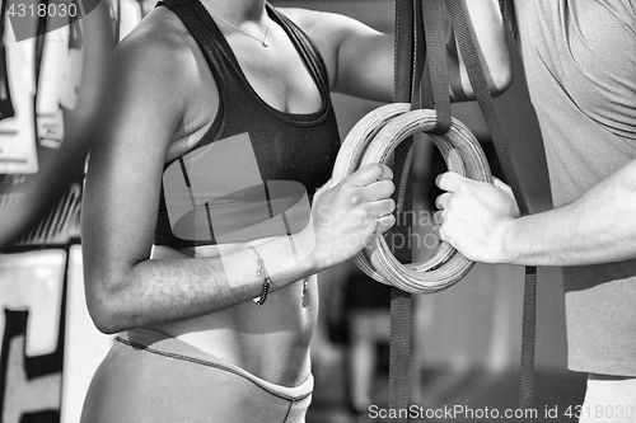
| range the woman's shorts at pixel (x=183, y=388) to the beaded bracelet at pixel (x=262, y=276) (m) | 0.2 |
